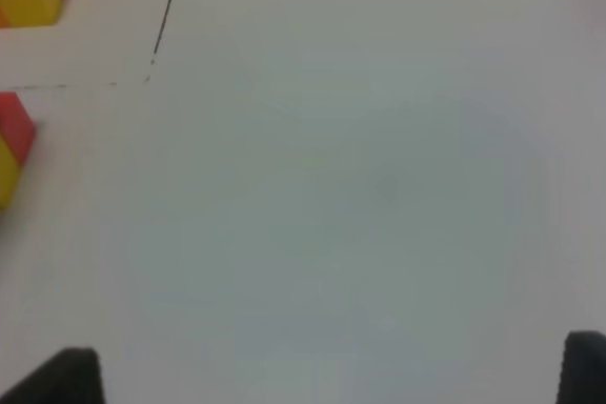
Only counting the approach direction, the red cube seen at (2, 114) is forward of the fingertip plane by 340mm.
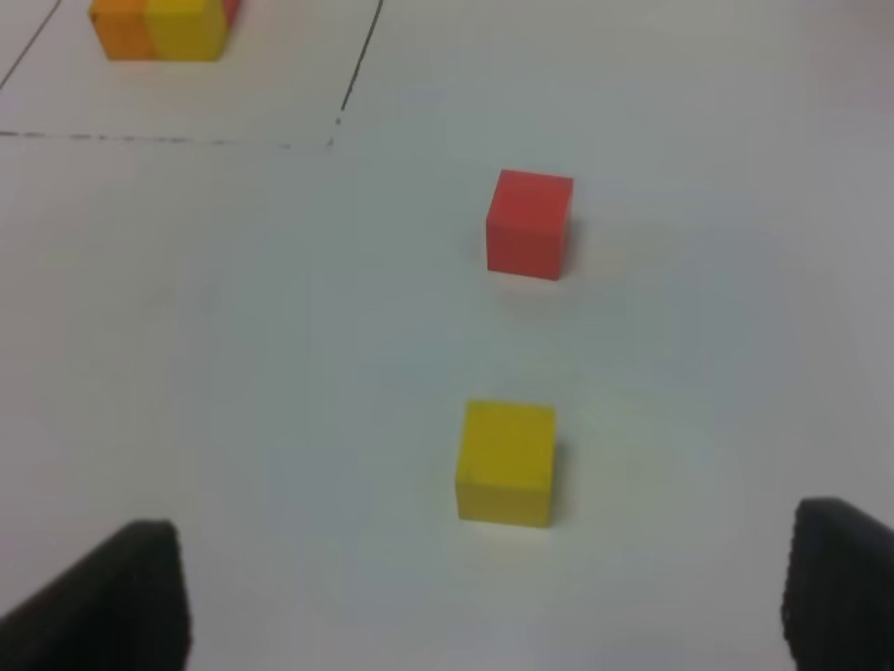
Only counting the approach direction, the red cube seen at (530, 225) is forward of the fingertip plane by 313mm.
